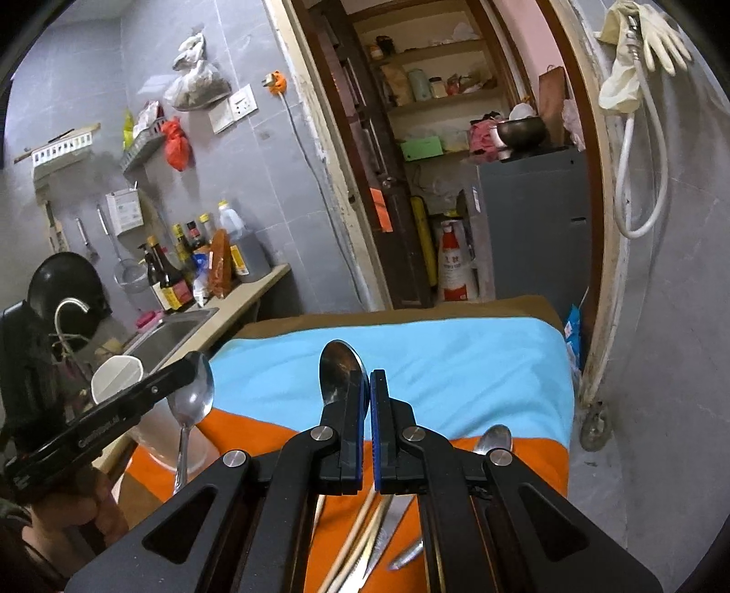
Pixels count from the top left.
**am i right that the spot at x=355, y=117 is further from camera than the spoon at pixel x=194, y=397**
yes

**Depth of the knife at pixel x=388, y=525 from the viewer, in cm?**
16.0 centimeters

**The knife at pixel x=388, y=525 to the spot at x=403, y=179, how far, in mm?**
1502 millimeters

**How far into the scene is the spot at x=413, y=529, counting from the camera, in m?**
0.152 meters

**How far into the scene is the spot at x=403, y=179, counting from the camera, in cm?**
139.2 centimeters

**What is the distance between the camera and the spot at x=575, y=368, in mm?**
799 millimeters

